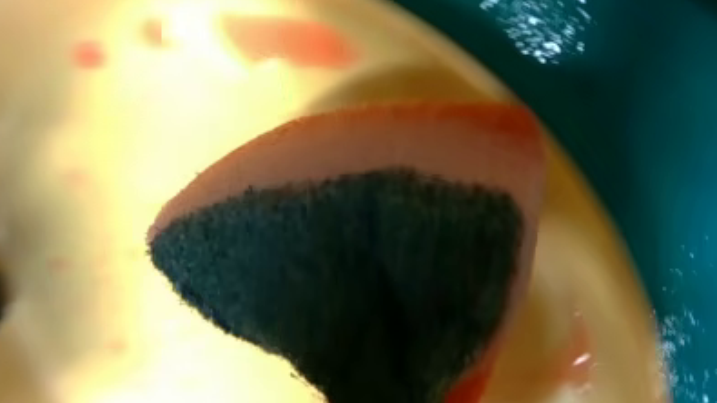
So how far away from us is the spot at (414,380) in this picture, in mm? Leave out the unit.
76
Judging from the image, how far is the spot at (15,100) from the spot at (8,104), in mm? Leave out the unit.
3
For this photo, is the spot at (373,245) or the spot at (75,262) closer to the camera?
spot at (373,245)
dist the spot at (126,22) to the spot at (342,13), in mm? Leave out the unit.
52
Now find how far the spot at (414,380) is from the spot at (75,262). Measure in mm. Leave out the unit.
125
